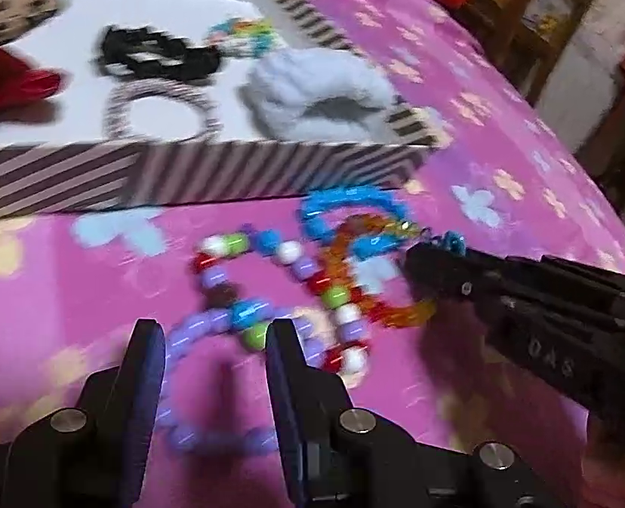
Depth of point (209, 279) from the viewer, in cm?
Point (209, 279) sits about 16.1 cm away.
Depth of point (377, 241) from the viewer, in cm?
Point (377, 241) sits about 22.8 cm away.
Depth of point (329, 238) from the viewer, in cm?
Point (329, 238) sits about 21.3 cm away.
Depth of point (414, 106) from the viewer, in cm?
Point (414, 106) sits about 39.2 cm away.
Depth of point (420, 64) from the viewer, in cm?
Point (420, 64) sits about 49.2 cm away.
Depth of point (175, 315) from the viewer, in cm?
Point (175, 315) sits about 15.5 cm away.
